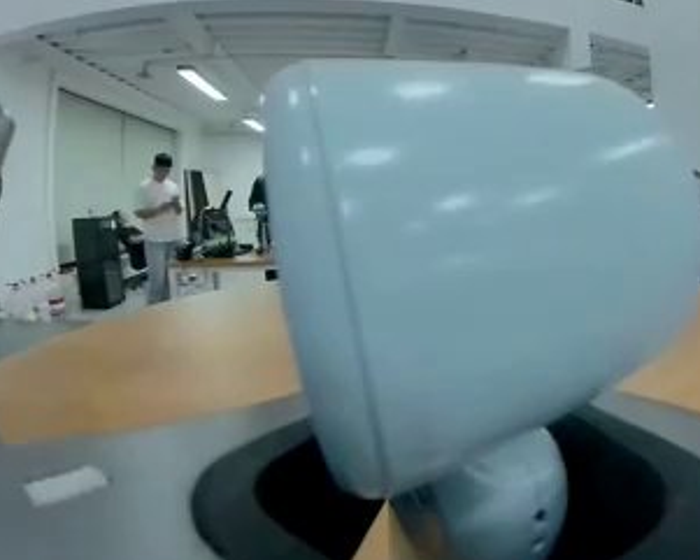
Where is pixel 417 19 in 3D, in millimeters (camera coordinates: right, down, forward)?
(410, -2056, 2310)

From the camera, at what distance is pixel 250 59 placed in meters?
3.366

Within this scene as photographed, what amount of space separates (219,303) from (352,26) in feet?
9.728

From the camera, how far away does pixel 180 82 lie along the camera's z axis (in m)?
4.184

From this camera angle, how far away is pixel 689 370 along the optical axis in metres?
0.217

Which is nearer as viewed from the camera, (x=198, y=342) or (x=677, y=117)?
(x=198, y=342)

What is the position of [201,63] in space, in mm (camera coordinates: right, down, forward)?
(-1691, -2129, 3353)

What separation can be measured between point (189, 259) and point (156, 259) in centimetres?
99.2

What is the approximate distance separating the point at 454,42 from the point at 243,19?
1907mm

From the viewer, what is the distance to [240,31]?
9.014ft

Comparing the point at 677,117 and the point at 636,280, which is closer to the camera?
the point at 636,280

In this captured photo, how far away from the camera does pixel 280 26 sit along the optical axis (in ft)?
8.755

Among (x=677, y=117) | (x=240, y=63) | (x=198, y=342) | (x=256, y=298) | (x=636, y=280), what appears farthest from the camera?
(x=240, y=63)

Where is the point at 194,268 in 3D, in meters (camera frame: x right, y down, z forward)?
(-1.080, -0.058, 2.526)

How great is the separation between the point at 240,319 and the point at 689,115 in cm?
295.2

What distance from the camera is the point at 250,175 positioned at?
6.606 metres

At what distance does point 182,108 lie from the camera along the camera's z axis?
5415 millimetres

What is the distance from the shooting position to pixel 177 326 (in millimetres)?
469

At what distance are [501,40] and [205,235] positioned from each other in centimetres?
304.0

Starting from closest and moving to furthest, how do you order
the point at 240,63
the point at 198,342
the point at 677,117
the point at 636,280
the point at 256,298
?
the point at 636,280
the point at 198,342
the point at 256,298
the point at 677,117
the point at 240,63

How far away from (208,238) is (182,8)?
1.657 meters

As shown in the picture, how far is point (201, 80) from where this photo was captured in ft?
10.910
